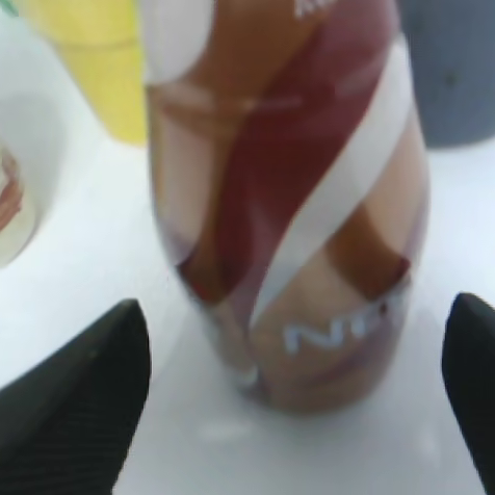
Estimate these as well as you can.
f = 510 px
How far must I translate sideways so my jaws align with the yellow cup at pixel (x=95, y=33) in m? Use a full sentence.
Centering the tool tip on the yellow cup at pixel (x=95, y=33) calls for a sideways translation of 0.063 meters to the left.
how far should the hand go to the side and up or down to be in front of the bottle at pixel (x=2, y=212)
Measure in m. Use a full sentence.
To center the bottle at pixel (x=2, y=212) on the tool axis, the gripper moves 0.095 meters to the left and 0.010 meters up.
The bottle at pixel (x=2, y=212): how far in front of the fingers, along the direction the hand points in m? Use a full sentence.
Along the gripper's pointing direction, the bottle at pixel (x=2, y=212) lies ahead of the fingertips by 0.057 meters.
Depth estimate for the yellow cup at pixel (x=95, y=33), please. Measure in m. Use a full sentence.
From where the picture was taken, the yellow cup at pixel (x=95, y=33) is about 0.163 meters away.
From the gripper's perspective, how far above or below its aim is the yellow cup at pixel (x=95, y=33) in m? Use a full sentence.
In the tool frame, the up-or-down offset from the tool line to the yellow cup at pixel (x=95, y=33) is 0.063 meters up.
